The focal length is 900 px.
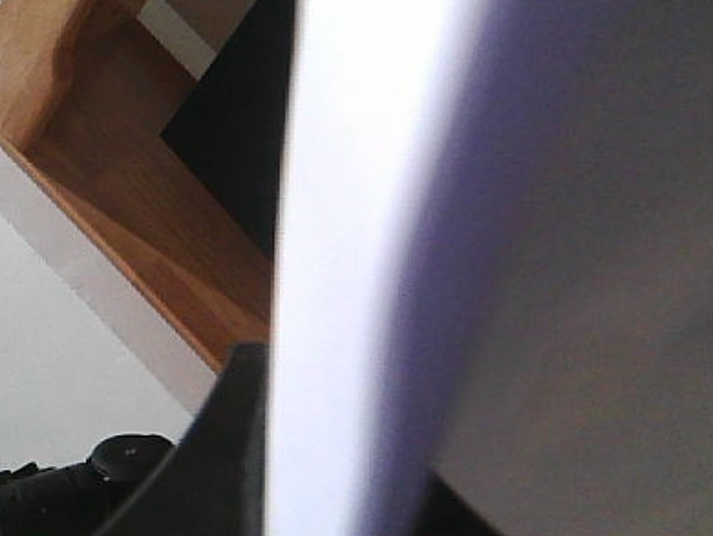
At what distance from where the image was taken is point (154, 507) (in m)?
0.080

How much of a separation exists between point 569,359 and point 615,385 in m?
0.014

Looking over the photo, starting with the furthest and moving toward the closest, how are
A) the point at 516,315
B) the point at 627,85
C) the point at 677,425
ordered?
the point at 677,425
the point at 516,315
the point at 627,85

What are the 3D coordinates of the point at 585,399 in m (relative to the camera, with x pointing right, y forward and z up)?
(0.051, 0.211, -0.029)

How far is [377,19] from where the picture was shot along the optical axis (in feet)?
0.224

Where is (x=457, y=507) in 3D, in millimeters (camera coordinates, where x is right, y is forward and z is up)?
(9, 83, -21)

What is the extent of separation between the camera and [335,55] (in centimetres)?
7.0

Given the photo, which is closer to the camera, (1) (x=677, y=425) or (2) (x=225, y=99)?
(1) (x=677, y=425)

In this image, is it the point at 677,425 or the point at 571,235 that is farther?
the point at 677,425

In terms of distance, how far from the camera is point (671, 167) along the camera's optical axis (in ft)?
0.541

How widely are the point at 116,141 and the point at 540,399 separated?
0.673 m

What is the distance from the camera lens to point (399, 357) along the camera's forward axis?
0.091 metres

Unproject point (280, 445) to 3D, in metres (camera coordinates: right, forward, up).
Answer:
(-0.006, 0.075, -0.014)

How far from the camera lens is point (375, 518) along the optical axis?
7.3cm

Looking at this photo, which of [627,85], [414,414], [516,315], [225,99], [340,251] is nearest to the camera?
[340,251]

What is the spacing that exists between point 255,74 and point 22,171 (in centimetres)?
24.1

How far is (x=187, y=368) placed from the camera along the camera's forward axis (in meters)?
0.867

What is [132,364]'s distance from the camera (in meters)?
0.876

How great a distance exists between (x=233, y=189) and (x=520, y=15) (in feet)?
2.374

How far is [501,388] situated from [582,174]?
0.209ft

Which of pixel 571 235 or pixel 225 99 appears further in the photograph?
pixel 225 99

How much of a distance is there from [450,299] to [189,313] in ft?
2.330

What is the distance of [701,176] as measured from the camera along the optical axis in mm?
169
